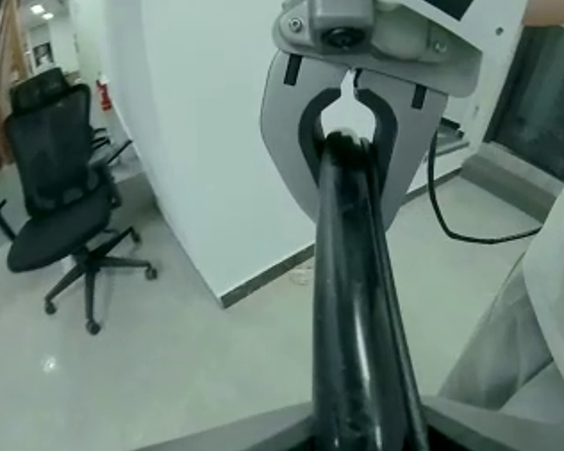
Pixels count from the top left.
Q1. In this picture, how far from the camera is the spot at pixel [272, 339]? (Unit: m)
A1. ~1.111 metres.

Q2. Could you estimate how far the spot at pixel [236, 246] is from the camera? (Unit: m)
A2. ~1.178 metres.

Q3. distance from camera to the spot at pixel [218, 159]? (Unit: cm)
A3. ~95.5 centimetres.

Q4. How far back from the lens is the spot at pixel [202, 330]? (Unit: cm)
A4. ~118.4 centimetres.

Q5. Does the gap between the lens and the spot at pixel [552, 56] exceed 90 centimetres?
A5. Yes.

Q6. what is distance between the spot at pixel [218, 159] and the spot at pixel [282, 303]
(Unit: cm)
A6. ~69.2 centimetres.

